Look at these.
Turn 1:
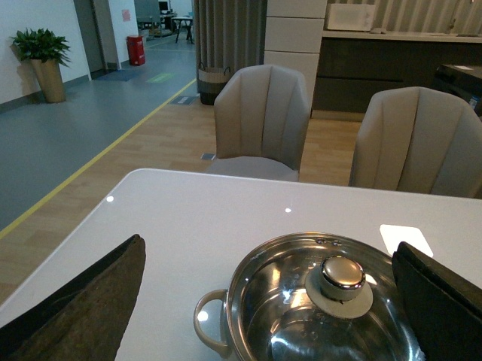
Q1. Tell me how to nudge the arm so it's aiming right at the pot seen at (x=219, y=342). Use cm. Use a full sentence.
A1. The planar move that aligns the end effector with the pot seen at (x=219, y=342) is 3.1 cm to the left and 24.1 cm down.

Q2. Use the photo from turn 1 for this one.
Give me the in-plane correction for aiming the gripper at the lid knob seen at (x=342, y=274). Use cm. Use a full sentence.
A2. Lining the jaws up with the lid knob seen at (x=342, y=274) requires a translation of 9.5 cm to the right and 16.1 cm down.

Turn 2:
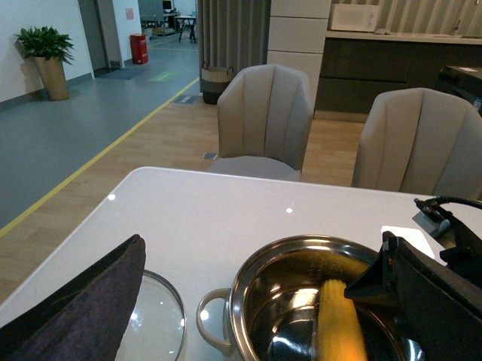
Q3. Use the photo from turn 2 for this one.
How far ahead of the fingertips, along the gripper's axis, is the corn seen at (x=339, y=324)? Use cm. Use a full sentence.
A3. Counting only the direction the gripper points, the corn seen at (x=339, y=324) is ahead of the jaw tips by 14.9 cm.

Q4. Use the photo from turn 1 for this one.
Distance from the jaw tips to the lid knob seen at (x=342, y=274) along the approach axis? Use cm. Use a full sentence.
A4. Ignoring sideways offset, the lid knob seen at (x=342, y=274) is ahead of the fingertips along the approach axis by 13.9 cm.

